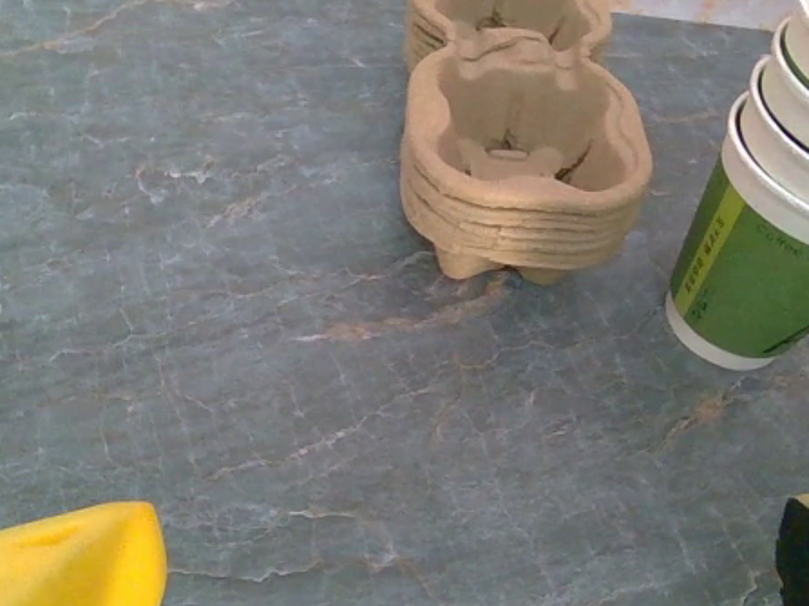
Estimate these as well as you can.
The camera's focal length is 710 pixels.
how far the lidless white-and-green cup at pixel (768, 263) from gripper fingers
I'd put it at 22.3 cm.
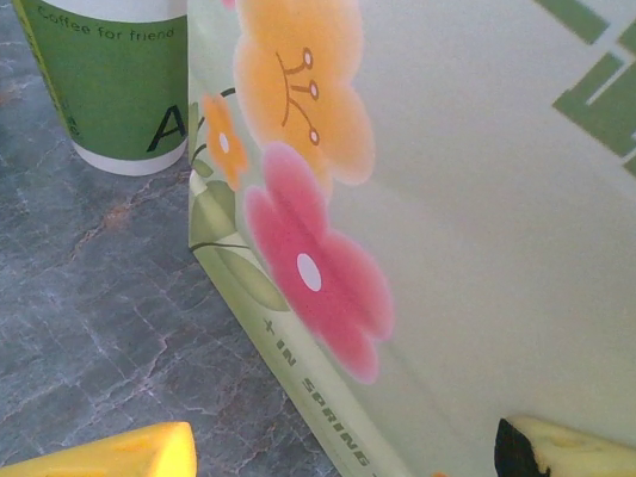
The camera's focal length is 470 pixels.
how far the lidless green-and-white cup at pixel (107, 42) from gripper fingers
I'd put it at 17.2 cm.
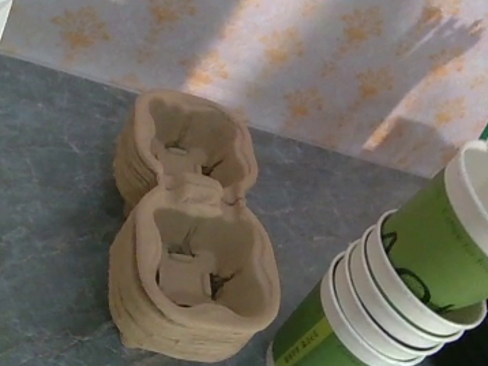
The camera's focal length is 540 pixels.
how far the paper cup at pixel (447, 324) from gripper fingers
I'd put it at 27.2 cm.
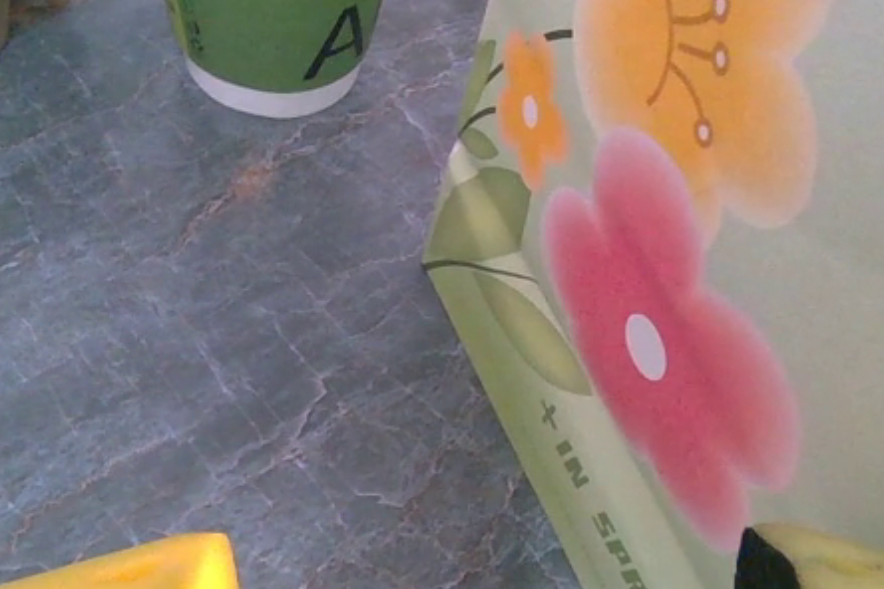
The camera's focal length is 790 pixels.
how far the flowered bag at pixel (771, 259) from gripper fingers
I'd put it at 5.3 cm.
